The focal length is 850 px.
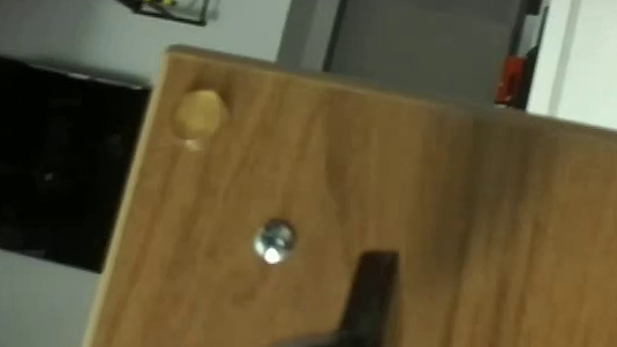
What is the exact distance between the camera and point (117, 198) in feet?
13.726

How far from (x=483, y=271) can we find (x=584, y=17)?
4.652 feet

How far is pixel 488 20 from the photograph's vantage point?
14.087 ft

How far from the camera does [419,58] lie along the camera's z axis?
4331 millimetres

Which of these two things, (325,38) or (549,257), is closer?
(549,257)

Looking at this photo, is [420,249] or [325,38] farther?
[325,38]

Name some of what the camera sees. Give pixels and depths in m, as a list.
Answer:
- screw (276, 241): 0.187 m
- bumper (200, 115): 0.194 m

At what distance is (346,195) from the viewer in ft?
0.604

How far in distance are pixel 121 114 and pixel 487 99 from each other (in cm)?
177.5

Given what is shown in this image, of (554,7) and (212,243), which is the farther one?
(554,7)

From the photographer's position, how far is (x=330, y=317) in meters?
0.182

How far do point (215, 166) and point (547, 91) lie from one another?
1.378 m

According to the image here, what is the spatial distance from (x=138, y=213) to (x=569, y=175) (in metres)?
0.095

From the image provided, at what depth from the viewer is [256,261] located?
0.616 ft

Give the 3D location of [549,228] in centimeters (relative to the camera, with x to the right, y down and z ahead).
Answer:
(5.1, 1.2, 17.2)

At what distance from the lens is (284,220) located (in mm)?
187

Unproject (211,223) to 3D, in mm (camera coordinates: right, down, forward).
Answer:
(-20, 11, 191)

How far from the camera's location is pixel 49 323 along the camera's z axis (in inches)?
162.38
